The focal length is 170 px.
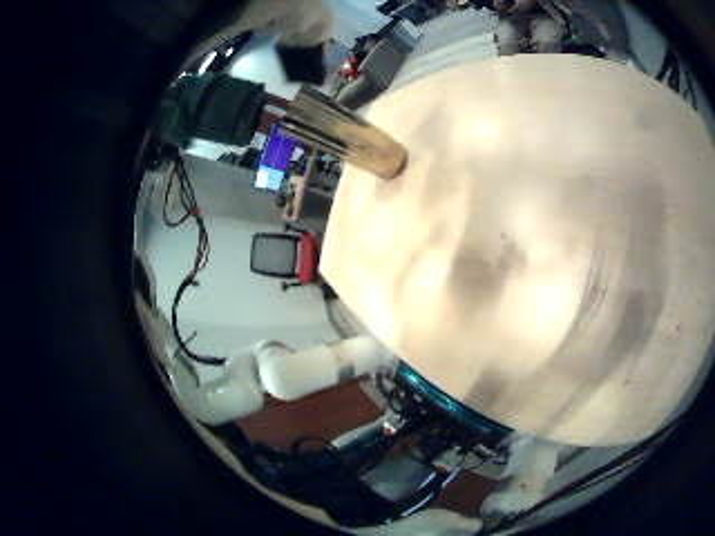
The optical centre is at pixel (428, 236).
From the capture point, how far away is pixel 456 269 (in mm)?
275

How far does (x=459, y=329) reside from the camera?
0.253m

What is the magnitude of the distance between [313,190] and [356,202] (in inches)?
76.21

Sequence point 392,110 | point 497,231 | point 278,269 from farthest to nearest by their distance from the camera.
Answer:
point 278,269 > point 392,110 > point 497,231

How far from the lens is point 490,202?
258 mm

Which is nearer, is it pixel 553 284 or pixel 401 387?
pixel 553 284

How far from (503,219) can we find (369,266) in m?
0.331

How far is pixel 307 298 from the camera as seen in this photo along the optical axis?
1681 mm

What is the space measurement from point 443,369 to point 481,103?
1.753ft

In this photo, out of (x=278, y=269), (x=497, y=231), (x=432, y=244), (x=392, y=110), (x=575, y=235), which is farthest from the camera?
(x=278, y=269)

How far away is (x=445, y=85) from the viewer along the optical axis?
0.362 meters

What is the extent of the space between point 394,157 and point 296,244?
1.694 metres

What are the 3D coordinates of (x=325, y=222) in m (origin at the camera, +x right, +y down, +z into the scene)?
(-1.435, -0.186, 2.082)

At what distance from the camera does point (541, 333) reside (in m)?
0.182

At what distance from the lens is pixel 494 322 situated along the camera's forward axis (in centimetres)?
22.4

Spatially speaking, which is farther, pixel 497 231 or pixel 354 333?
pixel 354 333

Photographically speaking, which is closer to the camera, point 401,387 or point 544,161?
point 544,161

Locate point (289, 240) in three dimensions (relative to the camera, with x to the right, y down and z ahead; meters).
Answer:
(-1.411, 0.044, 1.382)

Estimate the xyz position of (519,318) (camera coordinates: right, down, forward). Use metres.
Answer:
(0.128, 0.117, 0.205)

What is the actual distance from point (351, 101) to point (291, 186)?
2125 mm

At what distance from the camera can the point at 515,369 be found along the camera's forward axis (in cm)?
18.9

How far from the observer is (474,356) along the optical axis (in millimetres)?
229

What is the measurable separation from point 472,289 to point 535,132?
0.282 meters
